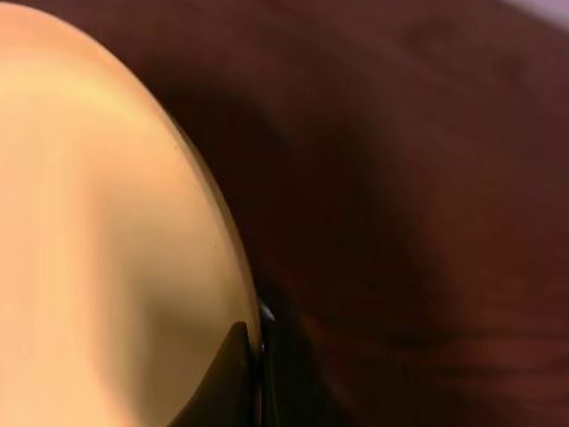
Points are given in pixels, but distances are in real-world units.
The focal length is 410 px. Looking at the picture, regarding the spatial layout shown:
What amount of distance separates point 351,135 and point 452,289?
5.17 inches

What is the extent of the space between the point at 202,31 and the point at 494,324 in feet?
0.969

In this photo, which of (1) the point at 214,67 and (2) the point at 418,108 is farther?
(2) the point at 418,108

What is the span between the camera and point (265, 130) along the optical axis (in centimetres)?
28.0

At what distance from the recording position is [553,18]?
397mm

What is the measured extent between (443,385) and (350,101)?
0.682 ft

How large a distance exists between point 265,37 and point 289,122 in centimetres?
6.9

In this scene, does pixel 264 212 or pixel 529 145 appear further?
pixel 529 145

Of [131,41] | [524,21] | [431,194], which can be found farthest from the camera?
[524,21]

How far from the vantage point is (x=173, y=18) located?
27.7 centimetres

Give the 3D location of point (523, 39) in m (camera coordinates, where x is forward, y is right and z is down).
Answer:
(0.382, 0.218, -0.159)

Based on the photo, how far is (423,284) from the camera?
0.949 feet

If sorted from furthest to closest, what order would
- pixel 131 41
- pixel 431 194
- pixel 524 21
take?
1. pixel 524 21
2. pixel 431 194
3. pixel 131 41

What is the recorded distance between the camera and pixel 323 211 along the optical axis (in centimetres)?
27.8

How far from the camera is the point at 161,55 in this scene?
0.880ft

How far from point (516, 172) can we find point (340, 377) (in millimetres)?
222

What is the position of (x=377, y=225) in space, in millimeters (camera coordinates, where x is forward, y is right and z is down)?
(289, 65, 9)

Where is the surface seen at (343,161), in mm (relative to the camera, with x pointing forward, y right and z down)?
(293, 41, -37)

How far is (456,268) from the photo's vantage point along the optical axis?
11.85 inches

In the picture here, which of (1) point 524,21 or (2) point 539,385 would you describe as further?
(1) point 524,21

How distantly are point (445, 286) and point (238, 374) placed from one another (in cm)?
25.6

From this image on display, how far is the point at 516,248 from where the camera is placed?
0.323 m

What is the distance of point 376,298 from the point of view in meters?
0.275
